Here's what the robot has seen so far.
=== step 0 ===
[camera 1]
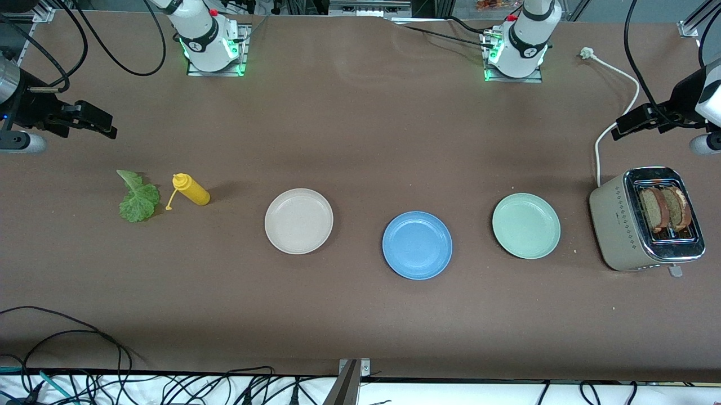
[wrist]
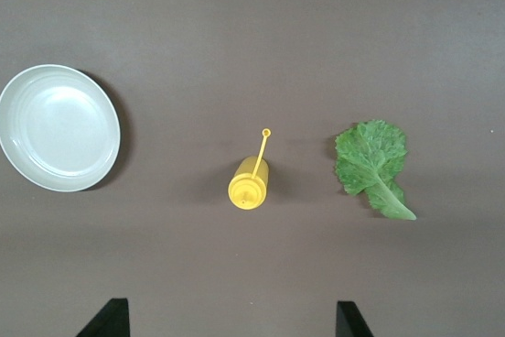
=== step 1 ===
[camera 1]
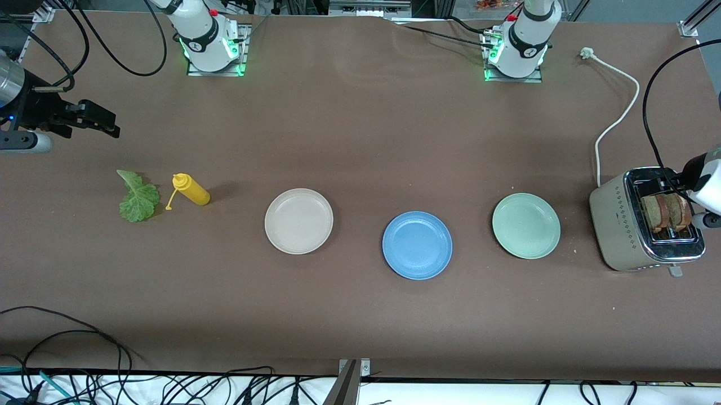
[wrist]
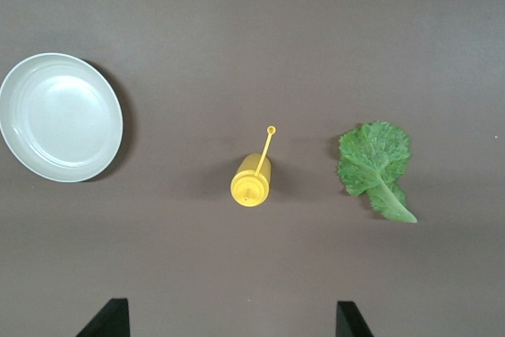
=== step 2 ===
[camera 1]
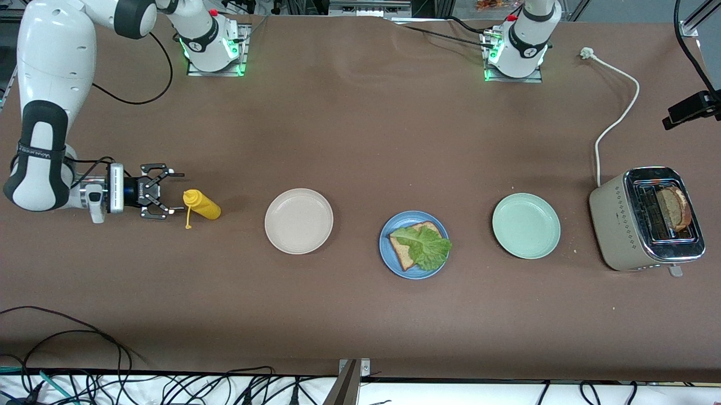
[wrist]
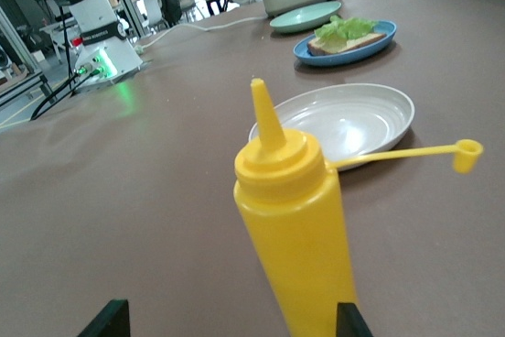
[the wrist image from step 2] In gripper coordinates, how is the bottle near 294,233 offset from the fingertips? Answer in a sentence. Using the gripper's own axes, the move from the fingertips to the bottle near 294,233 is 0.025 m to the right, 0.039 m up and 0.012 m back.
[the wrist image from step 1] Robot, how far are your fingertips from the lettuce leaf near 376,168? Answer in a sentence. Measured at the fingertips, my distance to the lettuce leaf near 376,168 is 0.430 m.
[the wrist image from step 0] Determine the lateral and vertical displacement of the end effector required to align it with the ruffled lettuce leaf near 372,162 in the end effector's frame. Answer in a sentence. Centering the claw on the ruffled lettuce leaf near 372,162 means moving it 0.188 m to the right and 0.043 m up.
